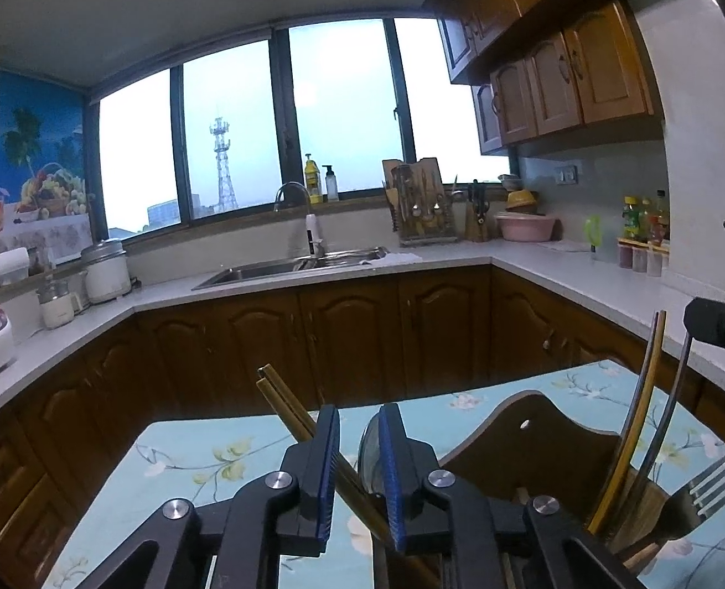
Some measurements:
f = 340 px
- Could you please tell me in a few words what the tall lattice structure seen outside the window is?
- A metal tower
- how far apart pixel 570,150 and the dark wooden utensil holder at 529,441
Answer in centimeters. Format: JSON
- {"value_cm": 161.4}
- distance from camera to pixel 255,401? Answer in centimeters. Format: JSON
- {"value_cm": 130.4}
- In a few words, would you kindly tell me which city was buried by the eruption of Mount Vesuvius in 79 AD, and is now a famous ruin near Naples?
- Pompeii
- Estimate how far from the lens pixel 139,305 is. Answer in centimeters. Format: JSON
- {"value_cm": 116.2}
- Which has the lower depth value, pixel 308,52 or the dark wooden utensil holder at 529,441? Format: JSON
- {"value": "dark wooden utensil holder at 529,441"}
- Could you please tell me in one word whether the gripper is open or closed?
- Open
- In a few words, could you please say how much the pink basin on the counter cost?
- I can't tell from the photo
